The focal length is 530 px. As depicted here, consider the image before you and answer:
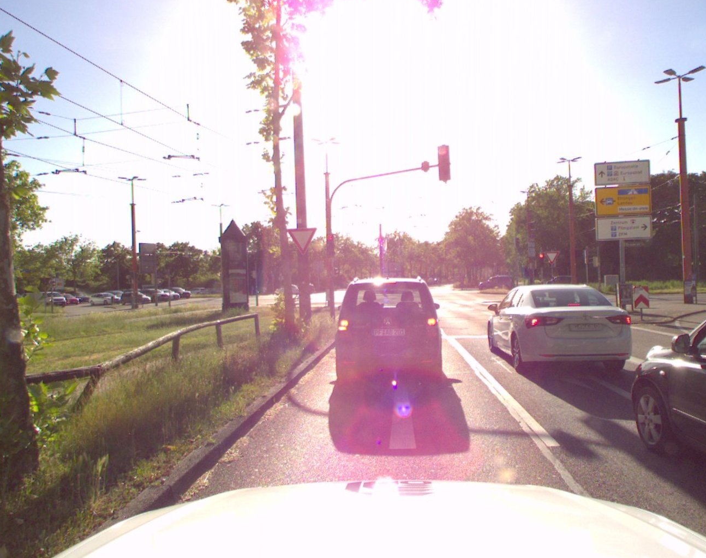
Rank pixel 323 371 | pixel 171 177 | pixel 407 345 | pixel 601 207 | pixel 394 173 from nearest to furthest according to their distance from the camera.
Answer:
pixel 407 345 → pixel 323 371 → pixel 394 173 → pixel 601 207 → pixel 171 177

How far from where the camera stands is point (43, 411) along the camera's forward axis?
3.90 m

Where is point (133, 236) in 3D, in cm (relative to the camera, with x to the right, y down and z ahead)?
(-2113, -404, 5257)

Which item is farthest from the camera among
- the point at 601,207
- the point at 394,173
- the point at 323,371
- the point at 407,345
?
the point at 601,207

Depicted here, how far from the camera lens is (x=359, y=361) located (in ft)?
26.7

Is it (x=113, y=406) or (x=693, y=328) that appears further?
(x=113, y=406)

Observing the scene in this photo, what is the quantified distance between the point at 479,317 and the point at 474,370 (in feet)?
46.6

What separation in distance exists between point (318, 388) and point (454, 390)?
1.97 metres

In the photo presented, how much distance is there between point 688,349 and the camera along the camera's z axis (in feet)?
13.7

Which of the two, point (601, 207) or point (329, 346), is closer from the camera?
point (329, 346)

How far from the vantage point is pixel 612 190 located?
21589 mm

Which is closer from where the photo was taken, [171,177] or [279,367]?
[279,367]

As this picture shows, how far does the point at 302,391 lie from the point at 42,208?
3084 cm

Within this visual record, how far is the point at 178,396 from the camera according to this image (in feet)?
19.1

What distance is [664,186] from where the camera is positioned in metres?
62.3

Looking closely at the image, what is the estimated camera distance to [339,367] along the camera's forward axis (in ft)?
31.7

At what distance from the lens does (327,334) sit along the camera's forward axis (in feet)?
45.3

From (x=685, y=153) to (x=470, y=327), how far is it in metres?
19.4

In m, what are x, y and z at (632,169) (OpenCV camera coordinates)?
(11.62, -4.46, 21.39)

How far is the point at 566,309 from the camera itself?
798 cm

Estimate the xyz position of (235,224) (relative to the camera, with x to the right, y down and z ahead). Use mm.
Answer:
(-6765, -3101, 31197)

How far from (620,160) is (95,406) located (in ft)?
72.9

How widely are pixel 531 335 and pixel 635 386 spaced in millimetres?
3253
